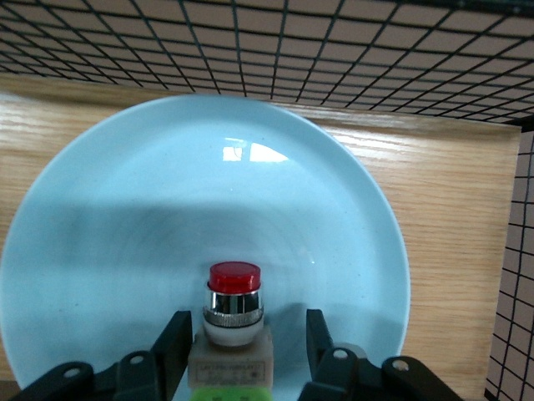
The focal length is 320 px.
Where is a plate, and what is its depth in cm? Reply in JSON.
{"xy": [168, 208], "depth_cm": 16.6}
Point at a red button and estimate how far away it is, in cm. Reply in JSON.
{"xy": [234, 313], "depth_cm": 14.5}
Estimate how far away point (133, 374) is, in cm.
10.3
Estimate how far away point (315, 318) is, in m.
0.146
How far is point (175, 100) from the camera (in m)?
0.141
